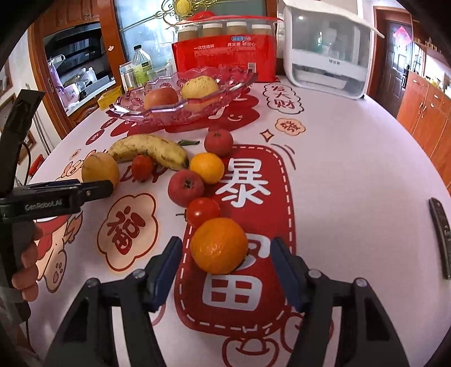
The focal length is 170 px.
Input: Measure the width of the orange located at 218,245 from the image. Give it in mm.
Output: 37 millimeters.
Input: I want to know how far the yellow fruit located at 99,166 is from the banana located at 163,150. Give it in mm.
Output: 81 millimeters.
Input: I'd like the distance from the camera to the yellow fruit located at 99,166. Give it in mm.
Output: 157 millimeters.
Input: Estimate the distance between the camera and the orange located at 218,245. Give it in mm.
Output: 105 millimeters.
